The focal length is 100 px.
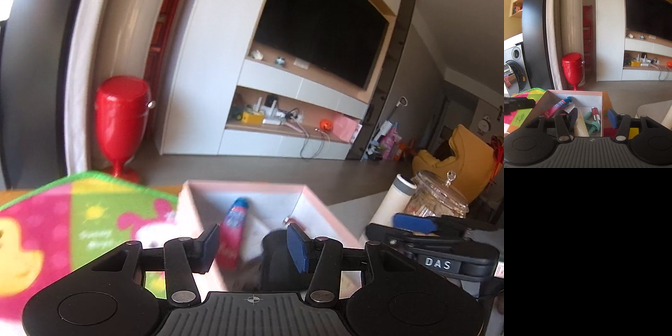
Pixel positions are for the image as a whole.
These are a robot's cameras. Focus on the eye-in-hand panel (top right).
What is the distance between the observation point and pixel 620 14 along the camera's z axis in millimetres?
1120

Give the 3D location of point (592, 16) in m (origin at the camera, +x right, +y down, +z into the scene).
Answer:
(0.065, -1.164, 1.379)

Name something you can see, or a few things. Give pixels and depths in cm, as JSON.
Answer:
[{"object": "pink box", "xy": [578, 92], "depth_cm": 31.0}, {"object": "bright mat", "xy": [536, 94], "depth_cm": 41.3}, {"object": "cream bottle", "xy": [580, 124], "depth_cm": 21.6}, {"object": "pink tube", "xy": [558, 106], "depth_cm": 27.9}, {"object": "red lipstick", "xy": [595, 113], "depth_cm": 27.7}]

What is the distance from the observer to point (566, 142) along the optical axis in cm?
5.2

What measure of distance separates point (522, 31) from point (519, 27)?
2.803 ft

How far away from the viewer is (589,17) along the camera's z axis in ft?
4.618

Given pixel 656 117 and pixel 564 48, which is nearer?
pixel 656 117

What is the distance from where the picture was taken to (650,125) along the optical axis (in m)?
0.069

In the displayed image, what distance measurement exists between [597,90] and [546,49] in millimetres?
927

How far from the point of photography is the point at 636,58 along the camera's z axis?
5.658 ft

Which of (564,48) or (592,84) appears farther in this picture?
(592,84)

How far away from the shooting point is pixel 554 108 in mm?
274

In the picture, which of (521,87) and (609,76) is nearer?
(521,87)

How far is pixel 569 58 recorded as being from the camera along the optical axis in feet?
3.440

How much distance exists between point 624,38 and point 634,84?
2.624 feet

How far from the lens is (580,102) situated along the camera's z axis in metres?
0.323

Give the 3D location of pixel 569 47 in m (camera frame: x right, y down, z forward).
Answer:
(-0.266, -0.503, 1.265)

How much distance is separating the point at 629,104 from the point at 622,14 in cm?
133.2
